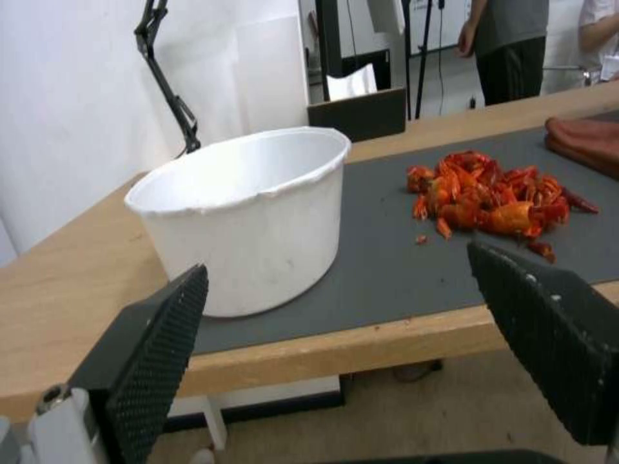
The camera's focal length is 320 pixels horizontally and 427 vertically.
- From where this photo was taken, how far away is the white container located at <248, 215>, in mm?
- 247 mm
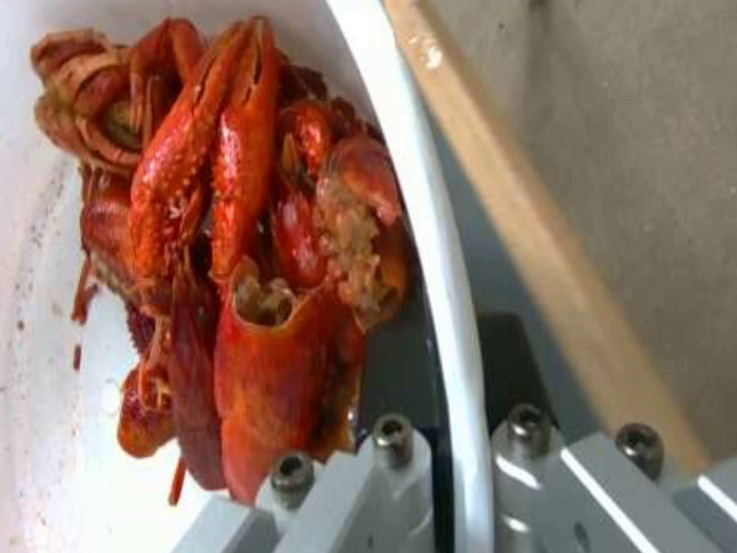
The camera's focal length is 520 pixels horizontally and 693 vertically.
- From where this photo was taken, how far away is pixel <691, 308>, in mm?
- 902 mm
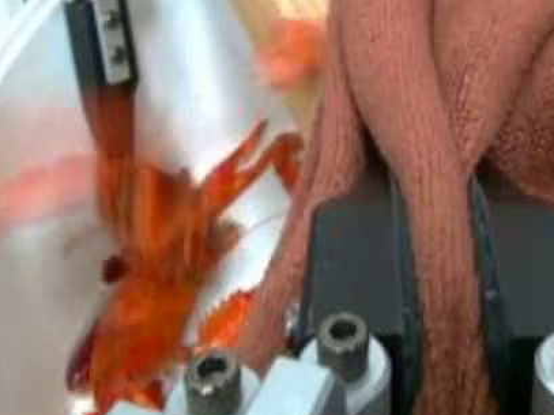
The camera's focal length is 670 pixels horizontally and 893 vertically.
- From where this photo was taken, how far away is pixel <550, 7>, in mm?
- 125 mm
